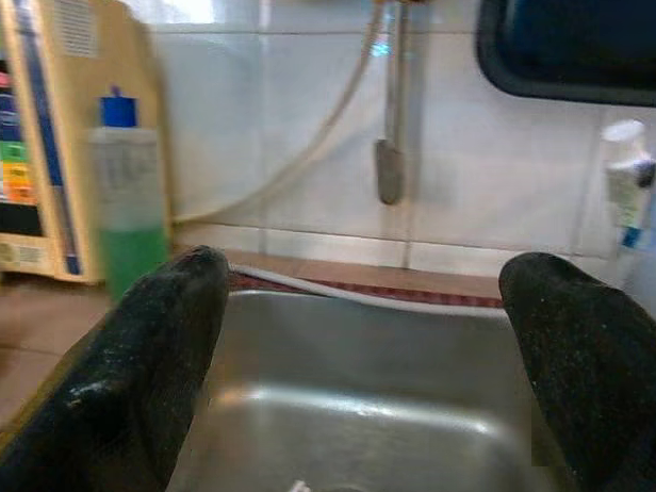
I'd like the distance from the camera to point (x=441, y=147). Give it in cm. 48.4
Let me know the depth of point (x=379, y=212). Give it in cm. 52.1
Does point (x=282, y=426) fall at a range of less than 30 cm from the camera? no
Tell me how far into the scene point (x=177, y=375) sits, measured from the camera. Give it in cm. 7.2
How far does point (x=400, y=390) lie from the point of view of this shot? Give it in cm. 48.8
How far away from the viewer does point (x=414, y=420) sit? Give it in cm. 48.1
